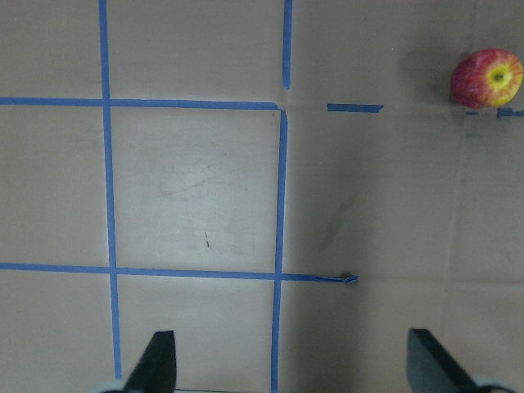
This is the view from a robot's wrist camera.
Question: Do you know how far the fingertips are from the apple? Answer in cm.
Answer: 41.2 cm

